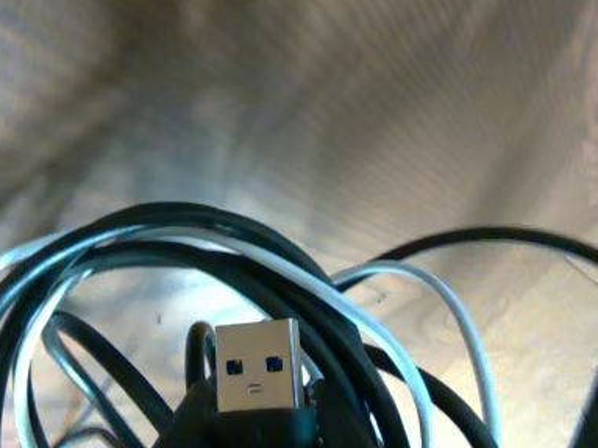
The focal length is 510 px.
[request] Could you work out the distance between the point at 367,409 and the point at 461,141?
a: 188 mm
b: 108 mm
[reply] a
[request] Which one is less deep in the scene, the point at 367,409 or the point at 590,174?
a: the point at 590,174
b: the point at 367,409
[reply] b
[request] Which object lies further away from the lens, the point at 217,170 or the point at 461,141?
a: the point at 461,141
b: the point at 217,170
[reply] a
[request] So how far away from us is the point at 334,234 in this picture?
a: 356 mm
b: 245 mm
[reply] b
